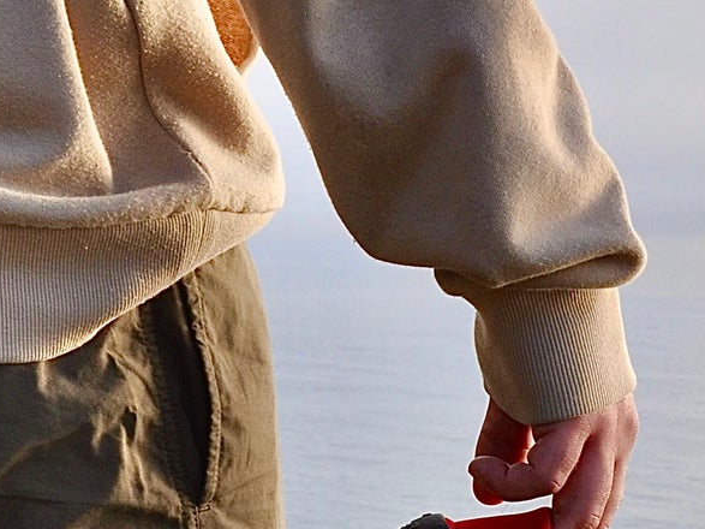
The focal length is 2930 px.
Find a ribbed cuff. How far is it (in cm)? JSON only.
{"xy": [551, 352], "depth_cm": 131.6}
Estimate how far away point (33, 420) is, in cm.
124.3
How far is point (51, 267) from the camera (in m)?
1.251
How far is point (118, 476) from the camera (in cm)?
125.5
